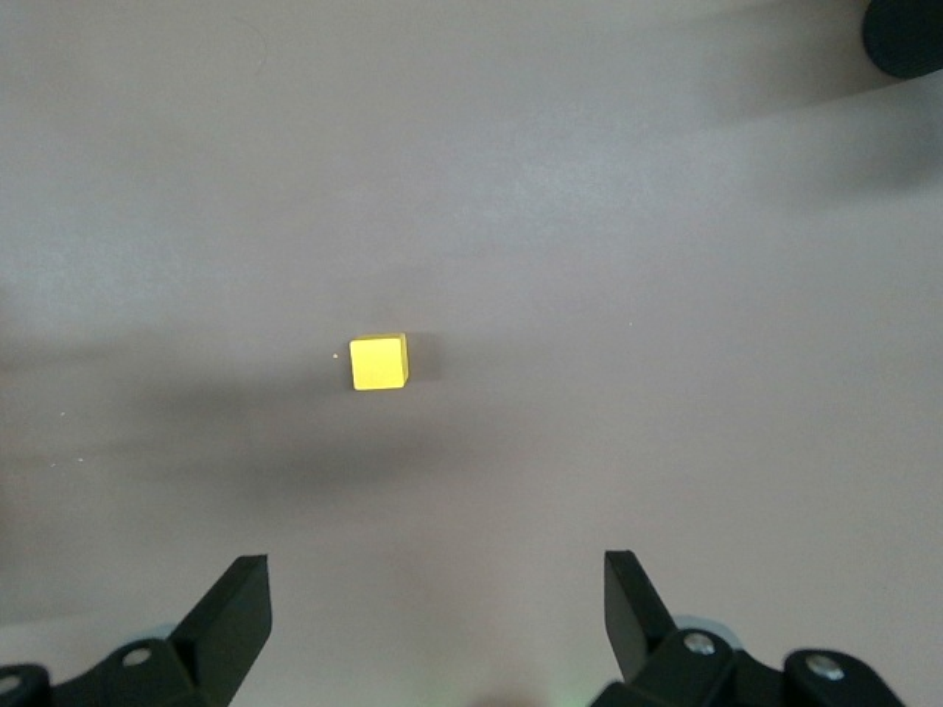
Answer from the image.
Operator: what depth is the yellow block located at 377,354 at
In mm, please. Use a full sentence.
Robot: From the lens, the yellow block located at 377,354 is about 552 millimetres away.
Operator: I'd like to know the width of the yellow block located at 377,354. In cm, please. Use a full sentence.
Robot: The yellow block located at 377,354 is approximately 5.3 centimetres in width.
